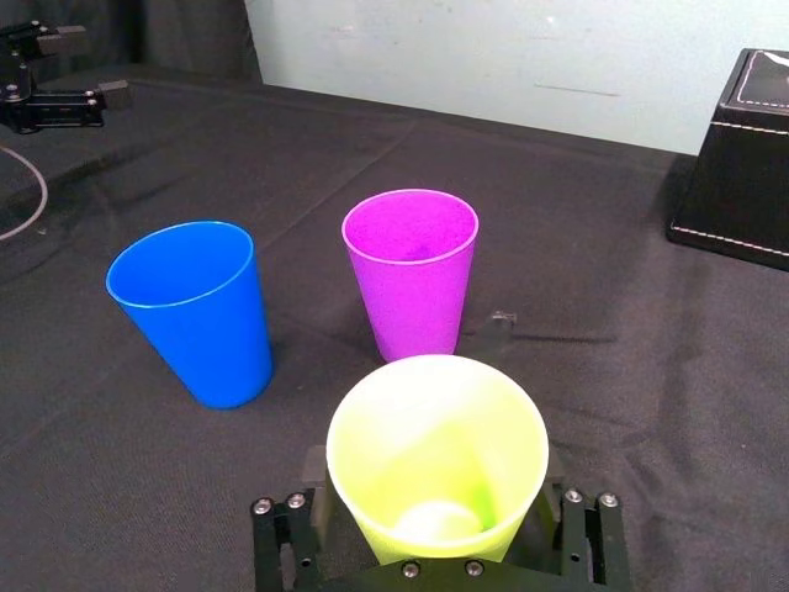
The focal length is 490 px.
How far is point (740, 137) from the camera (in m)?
0.280
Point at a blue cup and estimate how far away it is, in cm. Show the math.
Location: (185, 283)
Opposite edges: (154, 233), (271, 375)
Span in pixels = √((271 − 154)² + (375 − 233)²) = 184 px
Real span ≈ 9.1 cm
Depth = focal length × real span ÷ span in pixels = 490 × 9.1 ÷ 184 = 24.2 cm
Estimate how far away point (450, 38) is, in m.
0.753
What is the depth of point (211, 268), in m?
0.251
